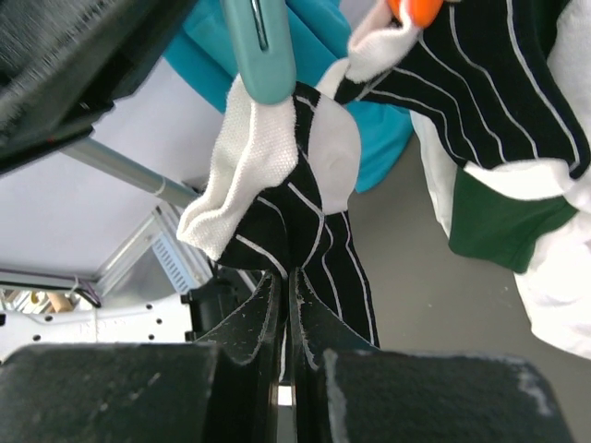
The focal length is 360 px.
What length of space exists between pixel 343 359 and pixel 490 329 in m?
0.482

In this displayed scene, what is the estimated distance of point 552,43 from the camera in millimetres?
182

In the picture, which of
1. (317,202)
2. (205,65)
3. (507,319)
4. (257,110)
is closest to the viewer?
(257,110)

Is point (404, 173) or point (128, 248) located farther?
point (128, 248)

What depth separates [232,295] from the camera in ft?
1.567

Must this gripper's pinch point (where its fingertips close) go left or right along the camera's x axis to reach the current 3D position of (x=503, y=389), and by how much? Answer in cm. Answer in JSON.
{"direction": "right", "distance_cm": 2.2}

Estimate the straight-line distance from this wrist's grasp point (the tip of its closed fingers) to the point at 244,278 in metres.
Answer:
0.463

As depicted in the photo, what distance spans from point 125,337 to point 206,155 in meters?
0.403

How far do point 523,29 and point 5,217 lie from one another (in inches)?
26.93

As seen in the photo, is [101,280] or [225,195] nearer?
[225,195]

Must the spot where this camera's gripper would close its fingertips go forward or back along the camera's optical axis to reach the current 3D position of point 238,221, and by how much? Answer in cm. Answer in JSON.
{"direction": "back", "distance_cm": 2.9}

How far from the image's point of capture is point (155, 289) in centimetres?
67.9

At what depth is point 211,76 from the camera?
356mm

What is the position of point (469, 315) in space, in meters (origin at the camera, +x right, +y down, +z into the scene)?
(0.219, 0.114, 0.451)

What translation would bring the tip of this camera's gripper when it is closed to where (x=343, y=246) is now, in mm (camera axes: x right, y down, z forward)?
(24, -11, 8)

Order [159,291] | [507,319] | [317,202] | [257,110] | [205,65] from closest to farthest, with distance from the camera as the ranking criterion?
[257,110] → [317,202] → [205,65] → [507,319] → [159,291]

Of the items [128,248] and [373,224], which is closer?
[373,224]

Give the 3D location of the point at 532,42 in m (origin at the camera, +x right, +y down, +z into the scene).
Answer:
(0.086, -0.066, 0.130)

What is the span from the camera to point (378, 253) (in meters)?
0.518

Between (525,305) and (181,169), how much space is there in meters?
0.598

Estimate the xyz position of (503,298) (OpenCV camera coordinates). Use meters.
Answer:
(0.255, 0.091, 0.440)

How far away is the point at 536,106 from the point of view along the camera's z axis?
0.484 feet

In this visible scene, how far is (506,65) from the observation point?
14.0 centimetres

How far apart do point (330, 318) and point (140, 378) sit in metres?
0.063

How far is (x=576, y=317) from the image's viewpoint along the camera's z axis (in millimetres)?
395

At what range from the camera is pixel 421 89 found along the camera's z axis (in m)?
0.168

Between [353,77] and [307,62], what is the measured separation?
0.257m
